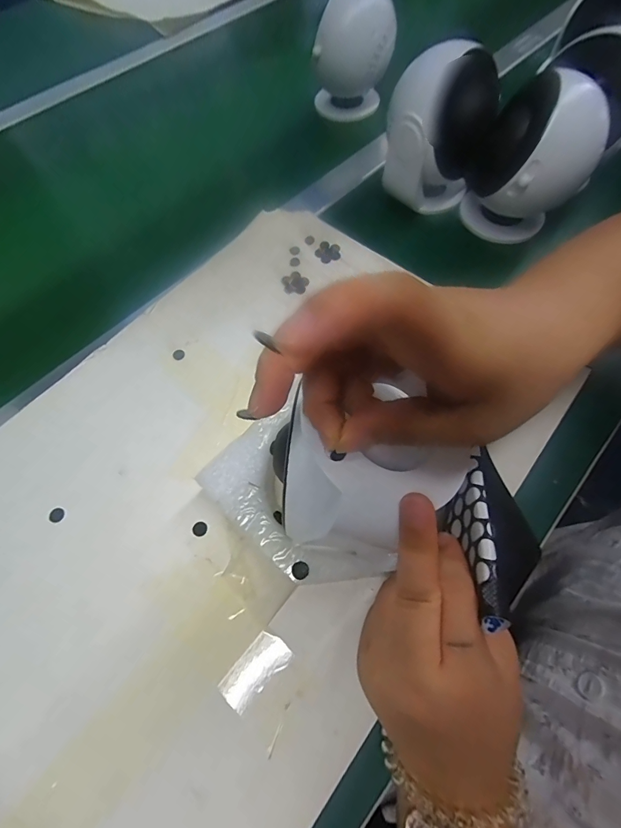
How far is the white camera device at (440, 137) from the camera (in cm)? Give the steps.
Edge pixels: (472, 40), (403, 204)
Physical size: about 17.3 cm
Size in pixels = sqrt((472 - 403)^2 + (204 - 40)^2) = 178 px
Focal length: about 380 px
Distance = focal length * physical size / size in pixels = 380 * 17.3 / 178 = 36.9 cm
